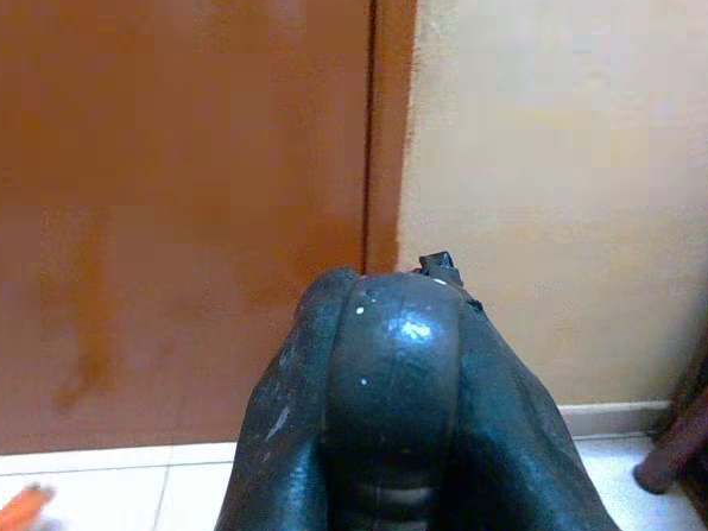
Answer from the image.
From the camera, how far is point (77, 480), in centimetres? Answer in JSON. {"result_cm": 80.9}
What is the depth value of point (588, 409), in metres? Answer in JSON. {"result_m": 0.853}
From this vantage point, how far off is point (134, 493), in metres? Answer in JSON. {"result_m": 0.794}
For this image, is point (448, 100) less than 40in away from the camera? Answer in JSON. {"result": true}
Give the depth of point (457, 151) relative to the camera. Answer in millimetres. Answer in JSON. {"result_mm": 503}
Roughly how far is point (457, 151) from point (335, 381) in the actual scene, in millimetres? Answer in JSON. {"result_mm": 475}
